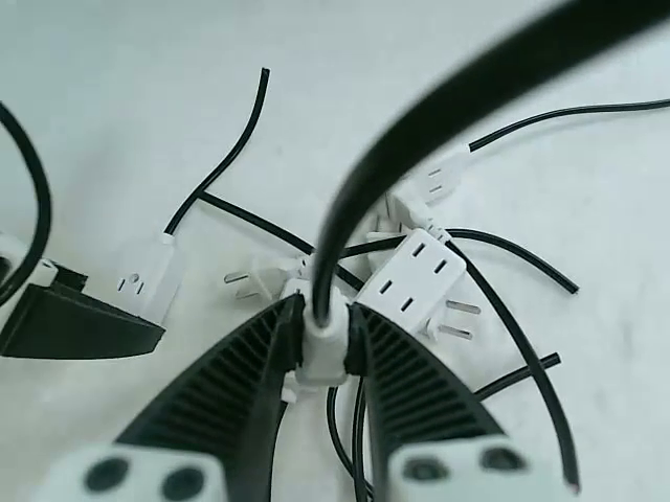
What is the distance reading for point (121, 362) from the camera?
250mm

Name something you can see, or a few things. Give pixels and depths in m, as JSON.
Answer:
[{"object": "white plug", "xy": [322, 355], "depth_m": 0.122}]

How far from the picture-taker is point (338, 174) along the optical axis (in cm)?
28.1

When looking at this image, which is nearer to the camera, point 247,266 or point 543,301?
point 543,301

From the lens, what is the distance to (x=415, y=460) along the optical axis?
0.246 ft

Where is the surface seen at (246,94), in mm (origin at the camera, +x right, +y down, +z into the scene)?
(-69, -109, 328)

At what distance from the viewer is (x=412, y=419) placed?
8.8 cm

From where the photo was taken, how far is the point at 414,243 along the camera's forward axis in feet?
0.670

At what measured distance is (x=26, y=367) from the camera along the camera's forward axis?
0.259 metres

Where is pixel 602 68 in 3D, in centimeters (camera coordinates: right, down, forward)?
(15.3, -10.9, 28.1)

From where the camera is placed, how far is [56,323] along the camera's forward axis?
0.498 ft

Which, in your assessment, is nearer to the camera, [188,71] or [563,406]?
[563,406]

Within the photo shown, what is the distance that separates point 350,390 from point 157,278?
0.396ft

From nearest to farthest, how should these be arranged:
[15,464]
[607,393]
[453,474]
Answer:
[453,474]
[607,393]
[15,464]

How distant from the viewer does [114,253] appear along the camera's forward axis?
28.5 cm

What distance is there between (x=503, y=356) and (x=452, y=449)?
150mm

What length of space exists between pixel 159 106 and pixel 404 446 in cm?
32.5

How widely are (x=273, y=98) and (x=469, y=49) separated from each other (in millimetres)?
133
